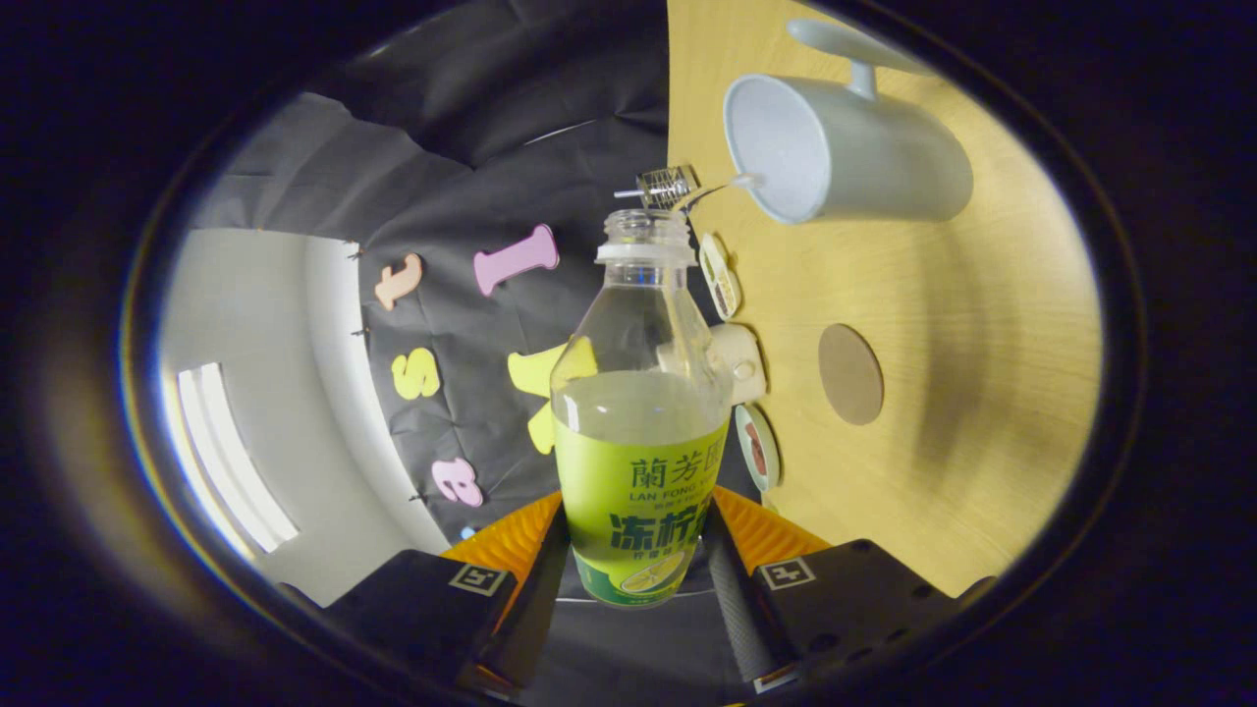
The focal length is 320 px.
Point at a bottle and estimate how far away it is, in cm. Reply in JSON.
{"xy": [639, 379], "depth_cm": 8.4}
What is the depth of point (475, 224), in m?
0.836
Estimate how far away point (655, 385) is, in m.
0.084
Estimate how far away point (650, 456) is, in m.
0.083
